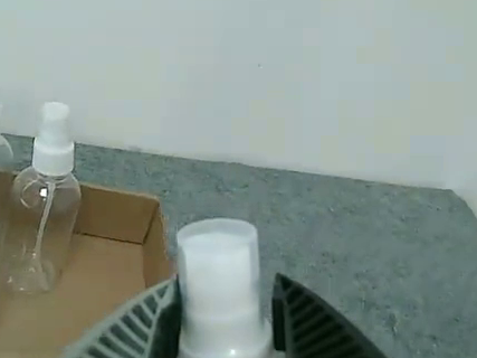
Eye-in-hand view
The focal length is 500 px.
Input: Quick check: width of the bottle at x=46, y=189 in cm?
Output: approx. 4.4 centimetres
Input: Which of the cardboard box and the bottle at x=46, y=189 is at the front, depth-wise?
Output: the bottle
